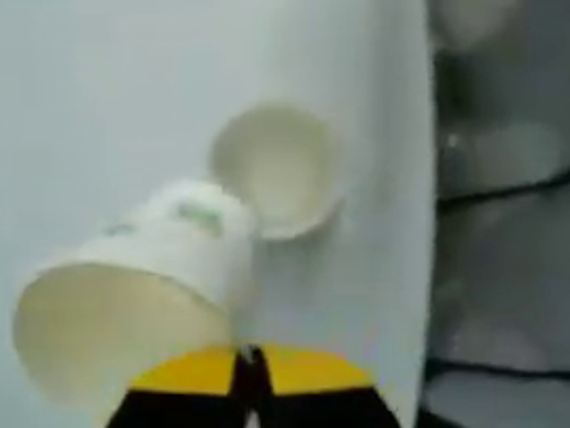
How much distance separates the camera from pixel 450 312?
360 mm

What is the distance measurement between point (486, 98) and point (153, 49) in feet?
0.92

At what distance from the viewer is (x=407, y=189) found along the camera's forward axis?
0.35 metres

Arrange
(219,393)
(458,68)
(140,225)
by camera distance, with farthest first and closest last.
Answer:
(458,68), (140,225), (219,393)

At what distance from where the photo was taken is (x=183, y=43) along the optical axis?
0.35 meters

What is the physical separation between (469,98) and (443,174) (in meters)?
0.07

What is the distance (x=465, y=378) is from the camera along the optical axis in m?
0.32

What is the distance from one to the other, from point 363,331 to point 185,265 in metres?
0.27

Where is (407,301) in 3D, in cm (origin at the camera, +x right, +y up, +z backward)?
(9.8, -7.1, -34.8)

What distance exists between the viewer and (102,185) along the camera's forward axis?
0.35 m

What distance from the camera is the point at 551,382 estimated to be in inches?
9.76

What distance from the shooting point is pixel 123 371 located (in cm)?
10.9

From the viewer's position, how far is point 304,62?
34.7cm

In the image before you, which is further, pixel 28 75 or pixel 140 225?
pixel 28 75

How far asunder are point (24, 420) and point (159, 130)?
31.0cm

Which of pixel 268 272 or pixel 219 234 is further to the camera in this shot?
pixel 268 272

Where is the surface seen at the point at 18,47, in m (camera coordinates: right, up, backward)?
(-0.250, 0.151, -0.350)

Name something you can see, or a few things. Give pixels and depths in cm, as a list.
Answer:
- white paper cup (130,310): 10.2 cm
- white table (3,13): 35.0 cm
